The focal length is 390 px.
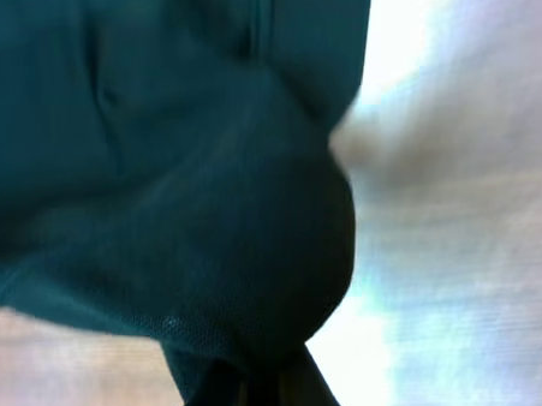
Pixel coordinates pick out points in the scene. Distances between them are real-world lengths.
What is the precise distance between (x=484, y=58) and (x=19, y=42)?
26.4cm

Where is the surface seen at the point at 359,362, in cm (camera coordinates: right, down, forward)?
(6.2, 11.1, 27.3)

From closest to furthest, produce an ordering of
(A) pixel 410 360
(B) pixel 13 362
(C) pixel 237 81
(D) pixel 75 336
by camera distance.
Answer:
(C) pixel 237 81
(A) pixel 410 360
(D) pixel 75 336
(B) pixel 13 362

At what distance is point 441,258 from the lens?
0.237 metres

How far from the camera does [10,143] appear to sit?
0.809ft

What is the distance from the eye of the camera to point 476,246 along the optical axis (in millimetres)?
230

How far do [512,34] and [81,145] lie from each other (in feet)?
0.799

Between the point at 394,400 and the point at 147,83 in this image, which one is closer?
the point at 147,83

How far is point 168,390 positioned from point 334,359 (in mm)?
153

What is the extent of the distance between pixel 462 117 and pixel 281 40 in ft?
0.344

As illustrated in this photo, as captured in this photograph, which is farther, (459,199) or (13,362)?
(13,362)

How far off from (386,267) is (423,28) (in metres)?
0.139

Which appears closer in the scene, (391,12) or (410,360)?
(391,12)

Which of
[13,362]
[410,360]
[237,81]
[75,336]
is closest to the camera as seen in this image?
[237,81]

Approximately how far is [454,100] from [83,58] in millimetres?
209

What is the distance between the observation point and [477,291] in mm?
237

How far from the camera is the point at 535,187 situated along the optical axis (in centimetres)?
21.2

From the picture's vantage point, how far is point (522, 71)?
198 mm

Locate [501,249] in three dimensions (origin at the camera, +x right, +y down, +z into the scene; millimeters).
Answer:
(133, 27, 226)

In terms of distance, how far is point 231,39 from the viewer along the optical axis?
20.3 cm

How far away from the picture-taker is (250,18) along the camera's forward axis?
0.648 feet

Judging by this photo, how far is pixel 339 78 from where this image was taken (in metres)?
0.210

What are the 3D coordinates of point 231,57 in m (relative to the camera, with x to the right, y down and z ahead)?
(-0.021, -0.076, 0.204)
